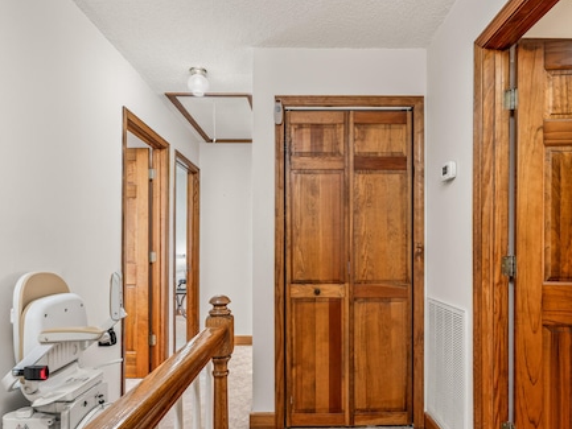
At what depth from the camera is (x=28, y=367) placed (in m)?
1.63

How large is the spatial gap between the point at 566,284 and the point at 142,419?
1826mm

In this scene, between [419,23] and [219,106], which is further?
[219,106]

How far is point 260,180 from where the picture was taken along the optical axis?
2881 mm

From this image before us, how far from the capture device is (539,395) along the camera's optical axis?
1830 mm

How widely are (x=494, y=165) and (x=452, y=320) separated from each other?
0.86m

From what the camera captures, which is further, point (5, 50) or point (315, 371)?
point (315, 371)

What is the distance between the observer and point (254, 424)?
8.94 feet

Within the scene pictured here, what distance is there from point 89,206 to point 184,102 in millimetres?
1802

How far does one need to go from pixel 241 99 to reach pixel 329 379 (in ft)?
8.24

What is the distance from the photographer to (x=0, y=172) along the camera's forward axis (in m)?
1.80

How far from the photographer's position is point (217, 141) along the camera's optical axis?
538cm

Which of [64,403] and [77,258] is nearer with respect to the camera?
[64,403]

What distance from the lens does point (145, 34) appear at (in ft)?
9.09

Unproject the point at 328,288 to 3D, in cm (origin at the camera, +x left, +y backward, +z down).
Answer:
(-28, -284, 49)

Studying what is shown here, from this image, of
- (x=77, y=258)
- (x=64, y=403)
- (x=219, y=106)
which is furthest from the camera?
(x=219, y=106)

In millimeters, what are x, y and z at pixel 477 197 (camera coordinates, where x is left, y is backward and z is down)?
(-888, -1985, -79)

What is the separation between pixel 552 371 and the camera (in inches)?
72.0

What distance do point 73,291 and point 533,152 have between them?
2.37m

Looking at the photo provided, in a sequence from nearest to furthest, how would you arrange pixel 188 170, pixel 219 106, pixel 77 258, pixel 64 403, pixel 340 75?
pixel 64 403 → pixel 77 258 → pixel 340 75 → pixel 219 106 → pixel 188 170

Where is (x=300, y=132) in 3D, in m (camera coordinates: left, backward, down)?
(-0.10, -2.91, -0.54)

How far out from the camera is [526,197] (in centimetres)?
189

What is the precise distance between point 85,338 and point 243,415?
1587mm
